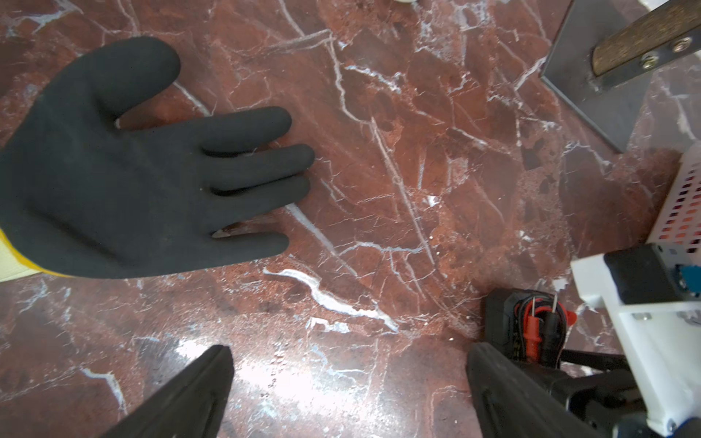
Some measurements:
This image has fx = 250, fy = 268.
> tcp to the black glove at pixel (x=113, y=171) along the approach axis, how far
Approx. 3.1 inches.
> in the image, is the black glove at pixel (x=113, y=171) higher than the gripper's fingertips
Yes.
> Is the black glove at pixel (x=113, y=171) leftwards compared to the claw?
yes
